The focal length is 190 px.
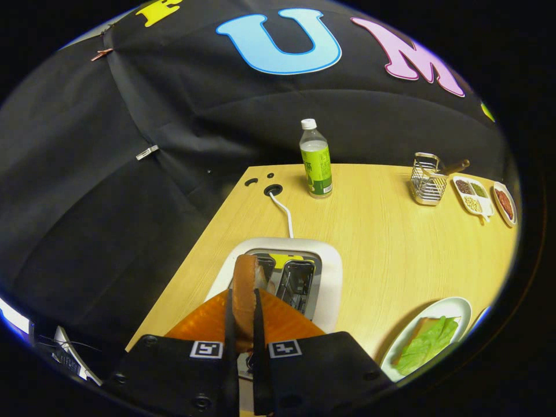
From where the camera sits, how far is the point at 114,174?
0.503m

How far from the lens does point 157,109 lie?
556mm

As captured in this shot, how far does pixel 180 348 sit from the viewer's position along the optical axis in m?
0.052

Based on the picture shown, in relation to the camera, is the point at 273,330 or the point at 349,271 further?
the point at 349,271

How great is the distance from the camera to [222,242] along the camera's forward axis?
0.426m

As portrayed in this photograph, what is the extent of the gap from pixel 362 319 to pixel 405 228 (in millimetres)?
230

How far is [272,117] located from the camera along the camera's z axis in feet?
1.751

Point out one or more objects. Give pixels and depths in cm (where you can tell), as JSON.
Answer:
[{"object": "leafy greens", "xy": [425, 343]}, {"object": "wire holder", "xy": [427, 179]}, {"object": "bottle", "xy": [315, 158], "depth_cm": 40.3}, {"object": "toaster", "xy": [327, 272], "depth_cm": 15.1}, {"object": "counter", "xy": [380, 231], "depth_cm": 35.0}, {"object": "plate", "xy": [455, 307]}]

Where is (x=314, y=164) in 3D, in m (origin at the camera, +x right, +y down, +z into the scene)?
(0.085, -0.113, 0.416)

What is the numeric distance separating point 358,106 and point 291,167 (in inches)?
13.07

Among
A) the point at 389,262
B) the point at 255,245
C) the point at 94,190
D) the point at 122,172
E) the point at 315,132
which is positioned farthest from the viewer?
the point at 122,172

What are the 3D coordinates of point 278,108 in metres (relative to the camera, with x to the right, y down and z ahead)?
(0.016, -0.348, 0.505)

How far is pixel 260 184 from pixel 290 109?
0.288 meters

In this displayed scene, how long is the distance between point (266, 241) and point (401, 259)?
0.274 meters

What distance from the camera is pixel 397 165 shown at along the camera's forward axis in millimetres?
510

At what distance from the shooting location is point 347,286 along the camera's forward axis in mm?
279

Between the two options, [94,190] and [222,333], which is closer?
[222,333]

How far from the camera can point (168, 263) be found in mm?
701
